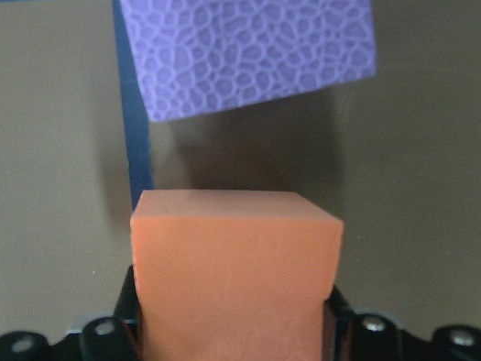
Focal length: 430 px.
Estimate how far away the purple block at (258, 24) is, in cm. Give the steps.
Real size ≈ 5.8 cm
Endpoints: (130, 43), (371, 9)
Size in the image = sqrt((371 - 130)^2 + (43 - 9)^2) = 243 px
Depth = focal length * real size / size in the image = 430 * 5.8 / 243 = 10.3 cm
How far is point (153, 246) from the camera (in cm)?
12.6
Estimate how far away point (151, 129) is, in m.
0.175
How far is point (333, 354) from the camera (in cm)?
12.1
